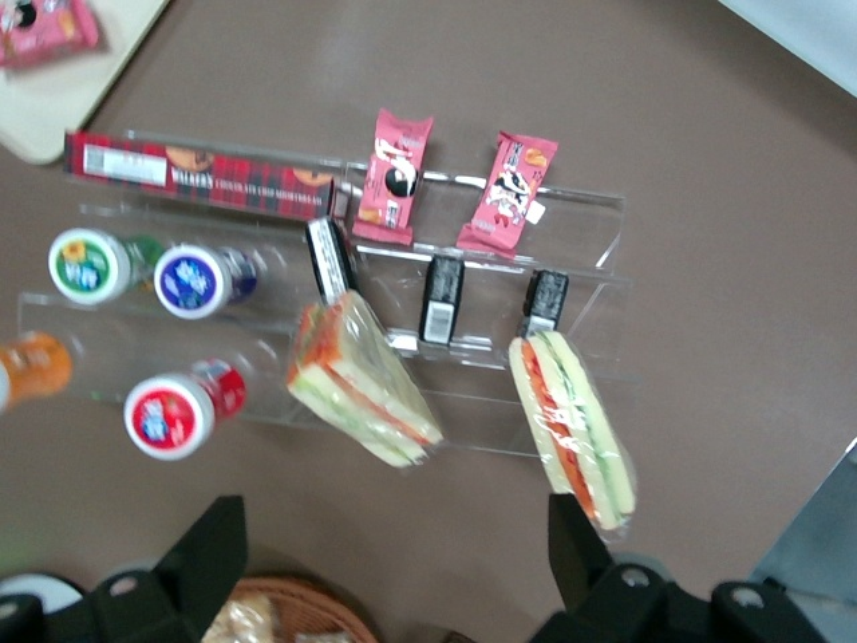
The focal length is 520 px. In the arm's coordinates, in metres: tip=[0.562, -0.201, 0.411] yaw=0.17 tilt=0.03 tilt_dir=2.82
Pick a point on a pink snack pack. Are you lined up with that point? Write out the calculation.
Pink snack pack: pixel (399, 139)
Going straight down, the gripper lands at: (434, 348)
Error right in the image ≈ -0.030 m
Error up in the image ≈ 0.187 m
Image right, in the arm's axes = (cos(yaw), sin(yaw)) = (cos(0.17), sin(0.17)) = (0.986, 0.169)
Image up, in the arm's axes = (-sin(yaw), cos(yaw)) = (-0.169, 0.986)
Move = error right * image right + error up * image up = -0.030 * (0.986, 0.169) + 0.187 * (-0.169, 0.986) = (-0.061, 0.179) m
New position = tip + move = (0.562, -0.201) + (-0.061, 0.179) = (0.501, -0.022) m
Length of the move = sqrt((-0.061)^2 + 0.179^2) = 0.189 m
Lined up (within 0.02 m)? 0.189 >= 0.02, so no
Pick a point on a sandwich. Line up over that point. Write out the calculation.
Sandwich: pixel (579, 448)
Going straight down, the gripper lands at: (434, 348)
Error right in the image ≈ 0.099 m
Error up in the image ≈ -0.056 m
Image right, in the arm's axes = (cos(yaw), sin(yaw)) = (cos(0.17), sin(0.17)) = (0.986, 0.169)
Image up, in the arm's axes = (-sin(yaw), cos(yaw)) = (-0.169, 0.986)
Move = error right * image right + error up * image up = 0.099 * (0.986, 0.169) + (-0.056) * (-0.169, 0.986) = (0.107, -0.038) m
New position = tip + move = (0.562, -0.201) + (0.107, -0.038) = (0.669, -0.239) m
Length of the move = sqrt(0.107^2 + (-0.038)^2) = 0.114 m
Lined up before moving (within 0.02 m)? 0.114 >= 0.02, so no
